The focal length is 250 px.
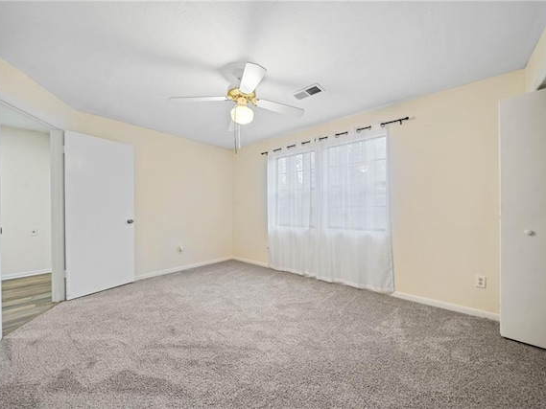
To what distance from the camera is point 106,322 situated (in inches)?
92.7

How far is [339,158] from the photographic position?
341cm

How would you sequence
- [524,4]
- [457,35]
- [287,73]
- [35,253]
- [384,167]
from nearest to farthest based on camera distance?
[524,4] → [457,35] → [287,73] → [384,167] → [35,253]

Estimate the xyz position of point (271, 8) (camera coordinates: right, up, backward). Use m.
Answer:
(-0.01, 1.19, -1.52)

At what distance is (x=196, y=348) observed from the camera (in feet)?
6.28

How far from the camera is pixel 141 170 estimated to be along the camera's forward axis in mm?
3842

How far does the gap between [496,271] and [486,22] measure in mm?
2058

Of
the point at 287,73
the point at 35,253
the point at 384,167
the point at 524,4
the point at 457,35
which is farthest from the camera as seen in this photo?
the point at 35,253

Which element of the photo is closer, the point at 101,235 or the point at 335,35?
the point at 335,35

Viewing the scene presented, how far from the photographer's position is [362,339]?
6.54ft

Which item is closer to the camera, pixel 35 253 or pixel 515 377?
pixel 515 377

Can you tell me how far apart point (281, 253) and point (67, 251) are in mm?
2794

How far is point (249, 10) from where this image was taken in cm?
154

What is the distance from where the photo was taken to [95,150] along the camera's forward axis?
3.24m

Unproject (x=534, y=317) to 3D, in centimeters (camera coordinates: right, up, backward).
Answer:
(192, -83, -181)

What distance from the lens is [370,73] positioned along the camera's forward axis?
7.45 feet

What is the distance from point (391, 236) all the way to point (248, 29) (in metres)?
2.56

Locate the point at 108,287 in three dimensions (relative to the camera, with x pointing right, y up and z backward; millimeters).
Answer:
(-2119, -1081, -3312)

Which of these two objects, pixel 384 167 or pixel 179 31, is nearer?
pixel 179 31

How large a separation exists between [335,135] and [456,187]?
5.15ft

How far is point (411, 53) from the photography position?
1965mm

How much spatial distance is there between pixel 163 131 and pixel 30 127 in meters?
2.12

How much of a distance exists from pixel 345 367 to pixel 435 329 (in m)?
1.01
